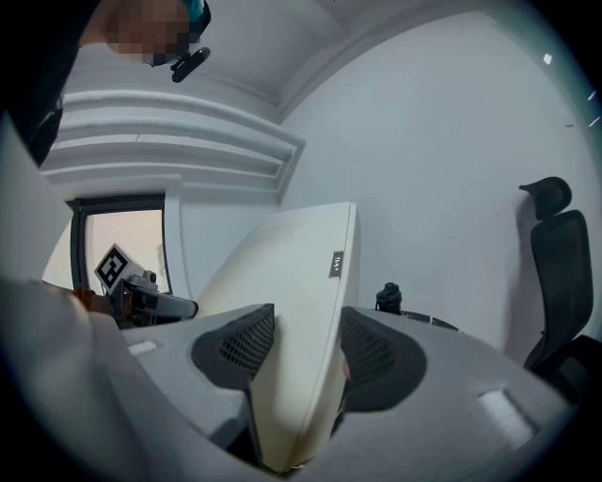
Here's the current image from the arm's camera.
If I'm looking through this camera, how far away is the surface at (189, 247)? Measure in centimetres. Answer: 89.1 centimeters
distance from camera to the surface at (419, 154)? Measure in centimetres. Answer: 60.3 centimeters
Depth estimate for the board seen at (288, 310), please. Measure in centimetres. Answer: 12.1 centimeters
